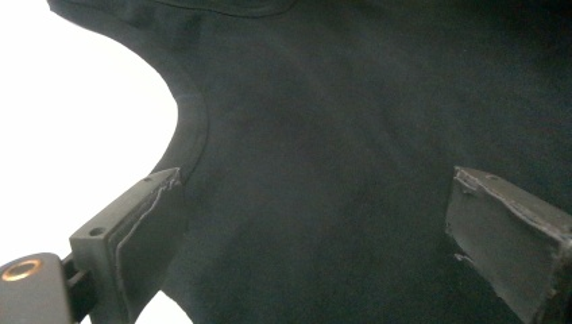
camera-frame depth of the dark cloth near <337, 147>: 160 mm
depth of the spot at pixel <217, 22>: 218 mm
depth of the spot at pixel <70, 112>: 174 mm
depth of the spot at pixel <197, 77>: 189 mm
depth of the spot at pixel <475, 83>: 188 mm
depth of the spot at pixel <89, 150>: 157 mm
